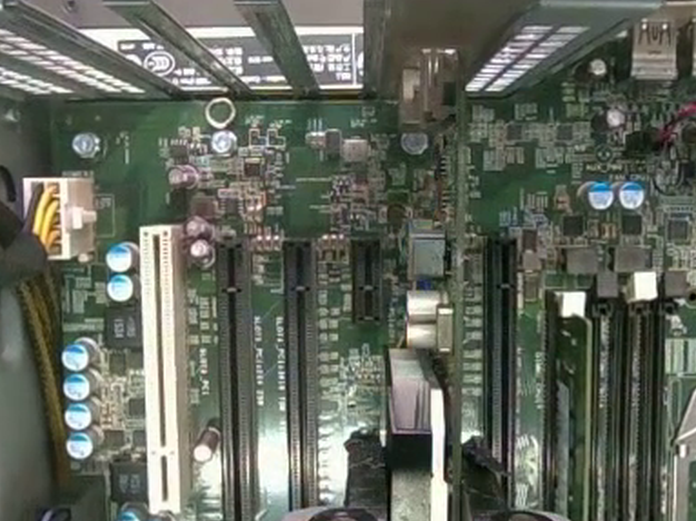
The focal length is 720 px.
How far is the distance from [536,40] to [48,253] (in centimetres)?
13.0

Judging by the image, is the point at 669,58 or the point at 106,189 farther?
the point at 106,189

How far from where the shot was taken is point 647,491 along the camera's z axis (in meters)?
0.23

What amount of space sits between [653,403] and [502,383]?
4.9cm

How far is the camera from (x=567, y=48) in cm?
14.2

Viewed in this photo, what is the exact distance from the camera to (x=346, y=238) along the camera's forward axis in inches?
8.73

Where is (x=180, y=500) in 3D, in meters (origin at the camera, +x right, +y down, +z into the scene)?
(-0.050, 0.072, 0.218)

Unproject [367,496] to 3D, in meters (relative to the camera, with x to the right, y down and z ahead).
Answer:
(0.004, 0.042, 0.128)

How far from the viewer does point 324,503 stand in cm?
22.7

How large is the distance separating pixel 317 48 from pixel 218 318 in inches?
3.89

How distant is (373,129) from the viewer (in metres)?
0.22

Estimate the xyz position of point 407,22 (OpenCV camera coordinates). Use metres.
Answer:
(0.011, -0.043, 0.127)

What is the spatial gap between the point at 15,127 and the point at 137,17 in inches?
4.20

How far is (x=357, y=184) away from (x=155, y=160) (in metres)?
0.06

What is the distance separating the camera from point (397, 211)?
220 millimetres

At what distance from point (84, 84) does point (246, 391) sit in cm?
10.1

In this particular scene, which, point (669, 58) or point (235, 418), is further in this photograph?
point (235, 418)

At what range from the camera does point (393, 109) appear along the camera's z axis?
0.716ft

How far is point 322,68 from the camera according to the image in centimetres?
17.9

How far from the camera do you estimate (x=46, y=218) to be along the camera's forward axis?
7.67 inches
